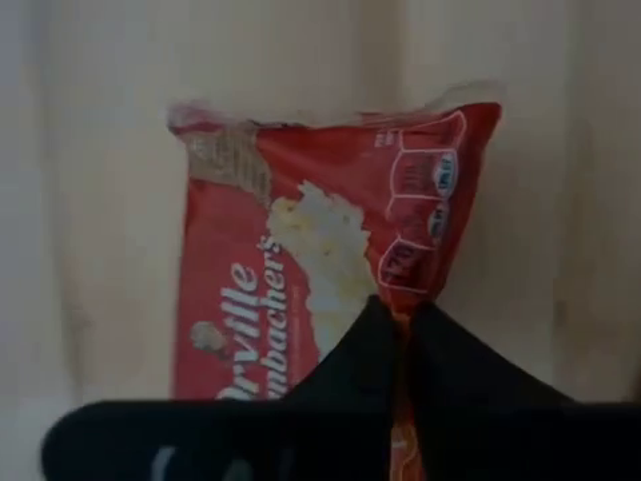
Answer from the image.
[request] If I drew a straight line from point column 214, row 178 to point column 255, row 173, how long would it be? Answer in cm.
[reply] 1.8 centimeters
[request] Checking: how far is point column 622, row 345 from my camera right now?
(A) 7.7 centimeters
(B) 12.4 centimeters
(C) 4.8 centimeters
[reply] B
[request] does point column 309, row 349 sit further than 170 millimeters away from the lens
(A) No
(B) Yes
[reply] A
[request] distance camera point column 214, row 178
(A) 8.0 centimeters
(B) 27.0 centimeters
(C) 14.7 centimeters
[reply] C
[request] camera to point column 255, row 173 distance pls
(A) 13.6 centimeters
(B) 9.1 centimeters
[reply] A
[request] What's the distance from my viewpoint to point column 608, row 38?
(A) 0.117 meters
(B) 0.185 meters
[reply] A
